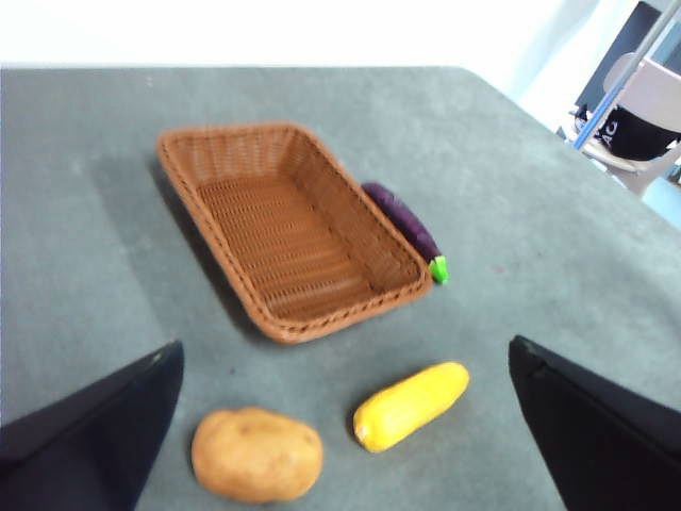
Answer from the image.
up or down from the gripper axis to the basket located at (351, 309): down
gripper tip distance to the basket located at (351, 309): 0.30 meters
